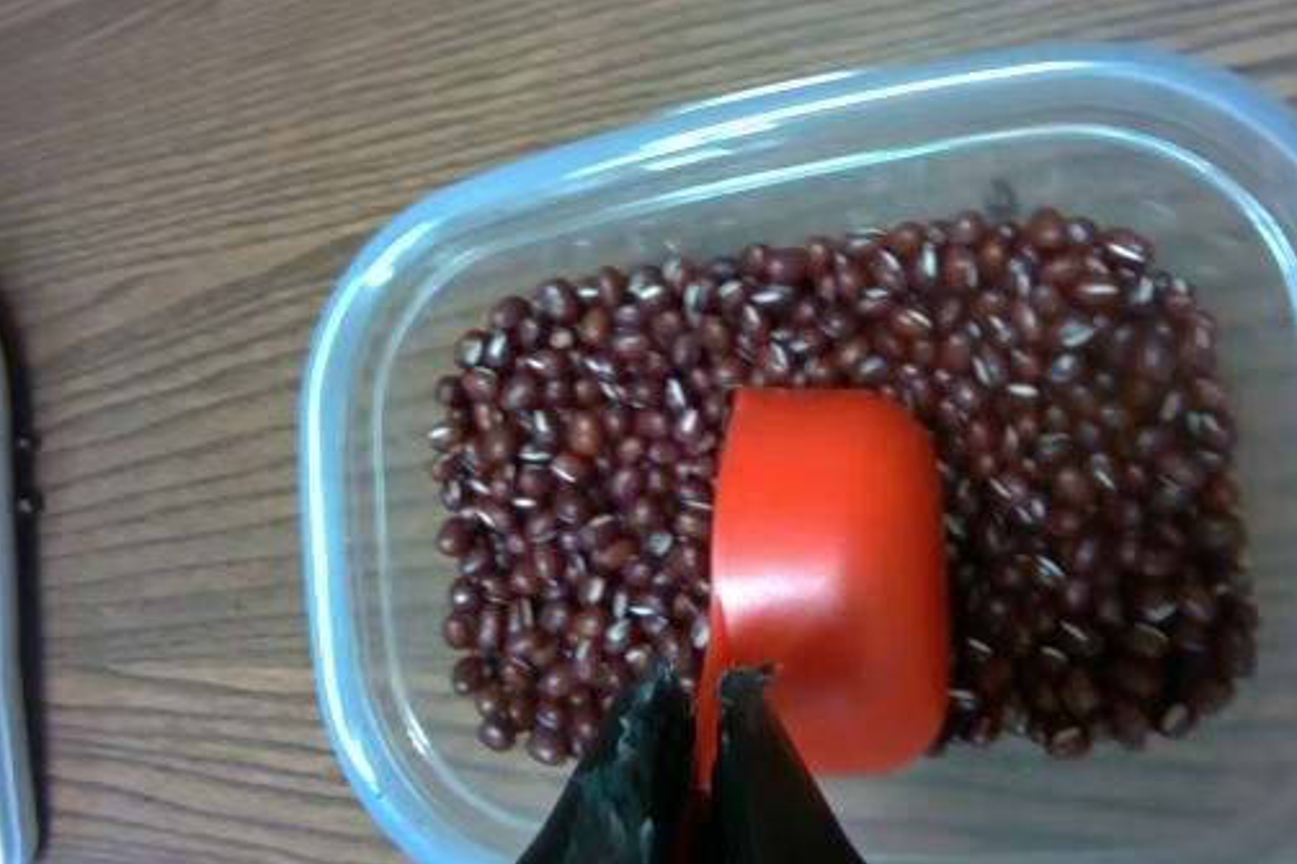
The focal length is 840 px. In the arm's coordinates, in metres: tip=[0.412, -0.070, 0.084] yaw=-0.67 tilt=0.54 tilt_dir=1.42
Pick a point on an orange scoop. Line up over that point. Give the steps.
Orange scoop: pixel (828, 537)
Going straight down, the gripper lands at: (754, 679)
Gap right in the picture ~ 0.009 m
Gap up in the picture ~ 0.019 m
Picture right, in the arm's axes = (cos(yaw), sin(yaw)) = (cos(-0.67), sin(-0.67)) = (0.784, -0.621)
Picture up, in the arm's axes = (-sin(yaw), cos(yaw)) = (0.621, 0.784)
Move = gap right * picture right + gap up * picture up = 0.009 * (0.784, -0.621) + 0.019 * (0.621, 0.784) = (0.019, 0.009) m
Goal = tip + move = (0.412, -0.070) + (0.019, 0.009) = (0.431, -0.061) m
Distance to move = sqrt(0.019**2 + 0.009**2) = 0.021 m
Lined up before moving (within 0.02 m)? 0.021 >= 0.02, so no
